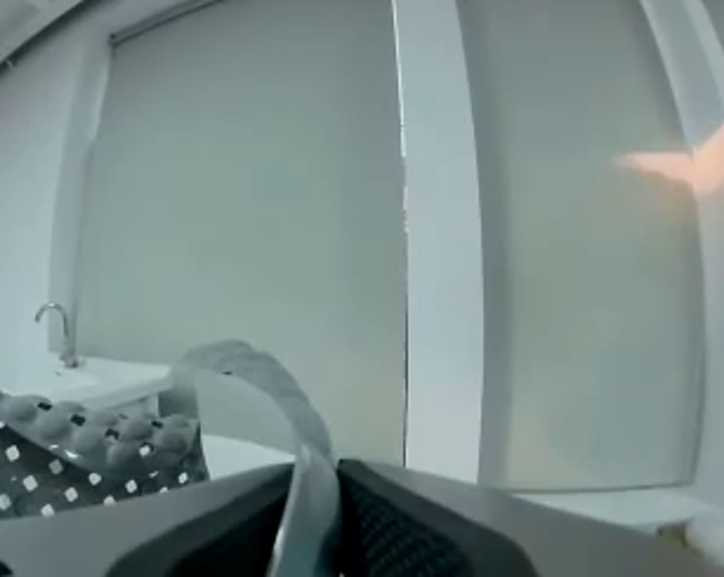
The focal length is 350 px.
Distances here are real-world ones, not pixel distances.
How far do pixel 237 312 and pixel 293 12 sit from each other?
1.310 metres

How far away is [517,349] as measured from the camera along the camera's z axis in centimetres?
108.7

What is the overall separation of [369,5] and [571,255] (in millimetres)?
1235

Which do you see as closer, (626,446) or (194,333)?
(626,446)

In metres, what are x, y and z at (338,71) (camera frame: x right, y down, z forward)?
(-0.078, -0.838, 1.252)

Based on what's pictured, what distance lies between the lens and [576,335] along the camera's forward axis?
1052 mm

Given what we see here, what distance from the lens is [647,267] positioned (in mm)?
1011

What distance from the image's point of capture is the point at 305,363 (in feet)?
4.014

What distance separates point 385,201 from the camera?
3.920 feet

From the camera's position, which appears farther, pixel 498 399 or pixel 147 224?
pixel 147 224

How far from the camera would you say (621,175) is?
1.038 m

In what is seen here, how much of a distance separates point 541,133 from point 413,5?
2.037ft

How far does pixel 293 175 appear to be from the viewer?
126.5 cm

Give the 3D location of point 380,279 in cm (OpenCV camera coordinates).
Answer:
(6.3, -3.1, 118.7)

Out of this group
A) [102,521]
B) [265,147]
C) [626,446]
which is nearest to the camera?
[102,521]

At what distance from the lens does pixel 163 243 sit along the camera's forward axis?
1.371 m

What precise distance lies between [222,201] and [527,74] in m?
1.231

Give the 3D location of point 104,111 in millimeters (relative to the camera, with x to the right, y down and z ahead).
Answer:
(-1355, -955, 1508)

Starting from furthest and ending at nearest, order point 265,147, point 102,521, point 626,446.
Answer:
1. point 265,147
2. point 626,446
3. point 102,521

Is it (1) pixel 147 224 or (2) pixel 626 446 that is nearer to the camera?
(2) pixel 626 446

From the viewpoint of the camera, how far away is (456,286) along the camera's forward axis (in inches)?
38.80

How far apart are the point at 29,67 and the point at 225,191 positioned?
6.094 ft

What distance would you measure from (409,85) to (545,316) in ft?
2.764
